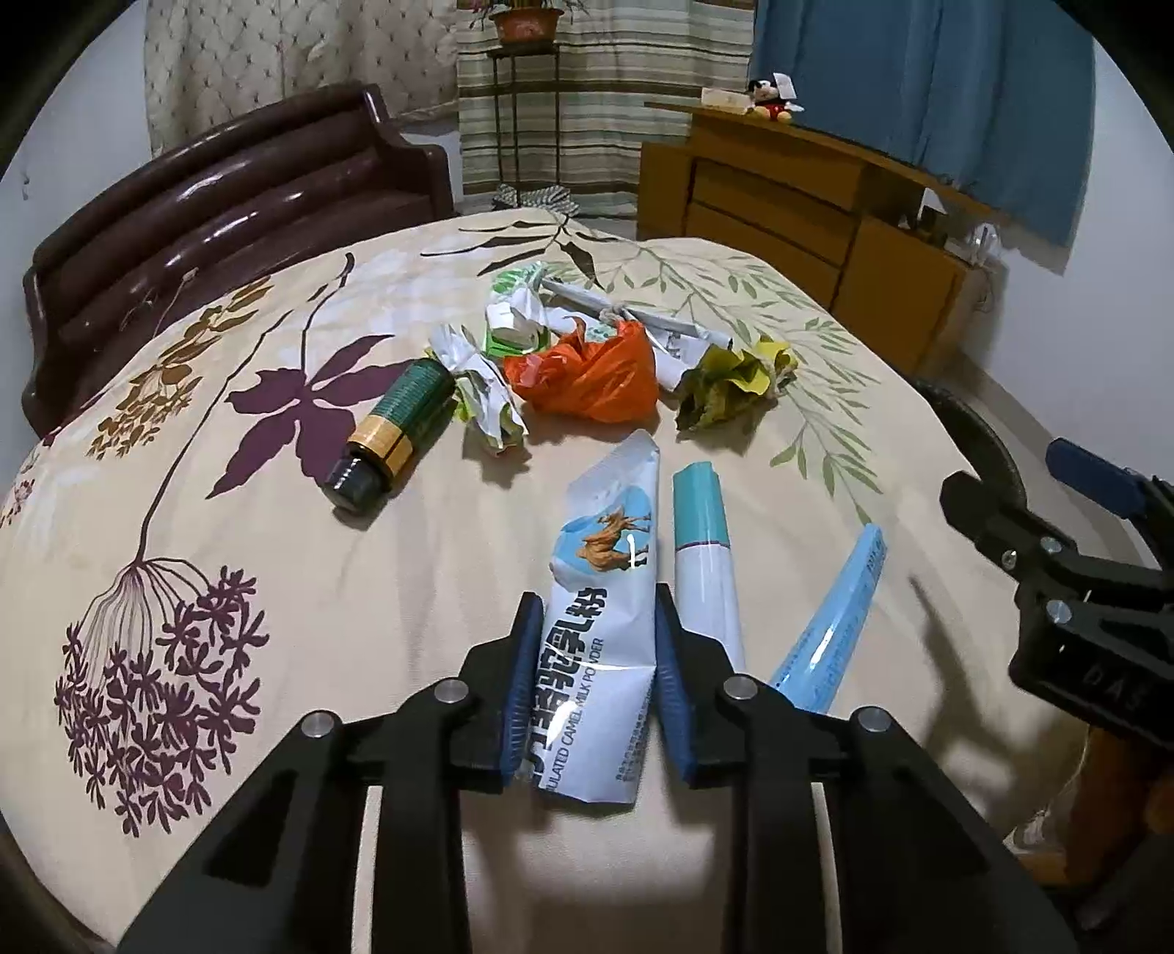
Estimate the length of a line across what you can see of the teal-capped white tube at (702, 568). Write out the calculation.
Physical size ≈ 1.9 cm
Edges: (674, 572), (733, 564)
Size in the image = √((733 − 674)² + (572 − 564)²) = 60 px
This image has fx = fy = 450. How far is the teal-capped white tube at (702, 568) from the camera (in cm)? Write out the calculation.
Depth = focal length × physical size ÷ size in the image = 450 × 1.9 ÷ 60 = 14.2 cm
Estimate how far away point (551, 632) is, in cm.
10.6
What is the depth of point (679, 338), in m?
0.208
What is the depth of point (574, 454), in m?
0.174
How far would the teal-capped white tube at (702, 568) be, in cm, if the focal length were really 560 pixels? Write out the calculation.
Depth = focal length × physical size ÷ size in the image = 560 × 1.9 ÷ 60 = 17.7 cm
